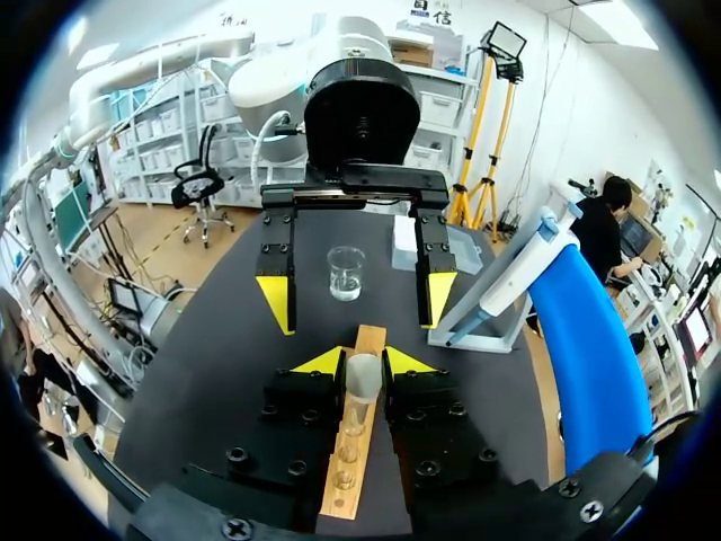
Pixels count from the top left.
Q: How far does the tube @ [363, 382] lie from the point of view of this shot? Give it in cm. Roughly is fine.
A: About 9 cm
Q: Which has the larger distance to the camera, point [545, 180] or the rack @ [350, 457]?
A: Point [545, 180]
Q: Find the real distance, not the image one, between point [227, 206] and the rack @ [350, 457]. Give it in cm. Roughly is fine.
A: About 263 cm
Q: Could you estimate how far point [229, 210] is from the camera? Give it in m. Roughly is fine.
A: About 2.16 m
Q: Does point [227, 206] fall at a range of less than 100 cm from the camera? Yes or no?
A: No
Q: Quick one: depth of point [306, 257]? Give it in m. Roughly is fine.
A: About 0.53 m
